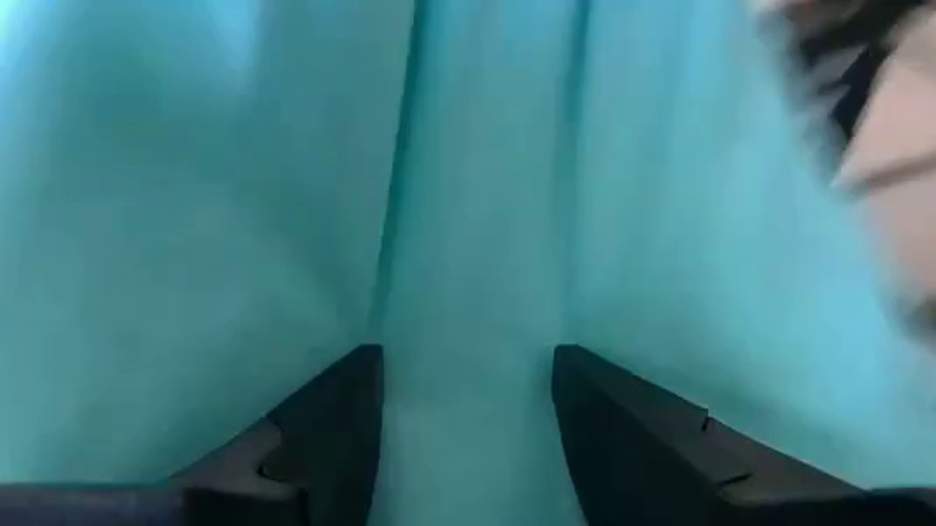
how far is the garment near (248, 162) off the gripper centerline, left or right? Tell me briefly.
Roughly 4.4 cm to the left.

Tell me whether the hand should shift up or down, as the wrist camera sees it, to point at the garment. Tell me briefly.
Direction: up.

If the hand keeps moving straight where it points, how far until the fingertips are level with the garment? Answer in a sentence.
That'd be 1.4 cm.

